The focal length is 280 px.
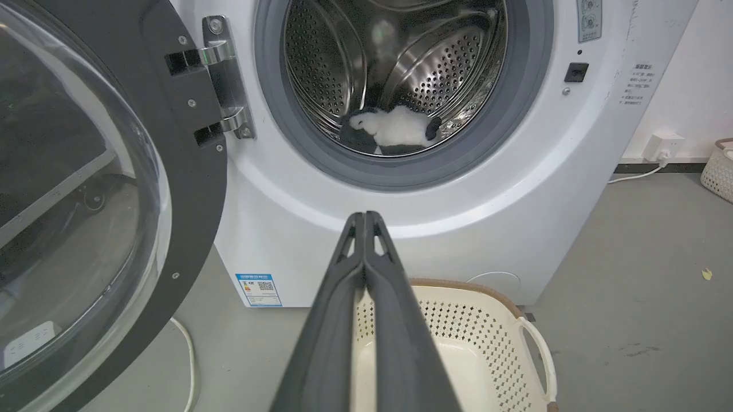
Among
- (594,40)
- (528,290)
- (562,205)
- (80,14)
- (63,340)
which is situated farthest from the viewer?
(528,290)

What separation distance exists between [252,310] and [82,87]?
0.526 m

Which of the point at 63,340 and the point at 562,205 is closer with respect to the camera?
the point at 63,340

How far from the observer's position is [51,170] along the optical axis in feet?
0.716

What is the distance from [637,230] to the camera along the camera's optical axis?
766mm

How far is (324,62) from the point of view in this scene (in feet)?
2.187

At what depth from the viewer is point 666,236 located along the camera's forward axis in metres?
0.737

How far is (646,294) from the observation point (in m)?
0.607

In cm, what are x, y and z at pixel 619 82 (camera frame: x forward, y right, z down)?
(30.6, 29.4, -13.3)

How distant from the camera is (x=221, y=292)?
2.136 feet

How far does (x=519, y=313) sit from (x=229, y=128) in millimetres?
488

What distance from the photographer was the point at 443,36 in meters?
0.621

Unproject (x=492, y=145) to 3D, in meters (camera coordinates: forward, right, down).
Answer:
(0.378, 0.175, -0.072)

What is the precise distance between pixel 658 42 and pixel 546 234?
0.283 meters

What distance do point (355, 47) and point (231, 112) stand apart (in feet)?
1.350

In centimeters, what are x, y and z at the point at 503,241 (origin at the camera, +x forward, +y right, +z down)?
(45.7, 23.0, 7.2)

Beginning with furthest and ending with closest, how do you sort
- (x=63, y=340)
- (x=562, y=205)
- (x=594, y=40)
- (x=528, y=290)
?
(x=528, y=290)
(x=562, y=205)
(x=594, y=40)
(x=63, y=340)

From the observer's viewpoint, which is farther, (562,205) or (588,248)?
(588,248)

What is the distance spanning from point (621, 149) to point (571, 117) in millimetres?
83

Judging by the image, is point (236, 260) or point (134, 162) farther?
point (236, 260)

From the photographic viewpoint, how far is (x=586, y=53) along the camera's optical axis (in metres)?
0.307

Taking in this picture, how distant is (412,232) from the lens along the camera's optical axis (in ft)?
1.495

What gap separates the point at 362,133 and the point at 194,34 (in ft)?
1.098
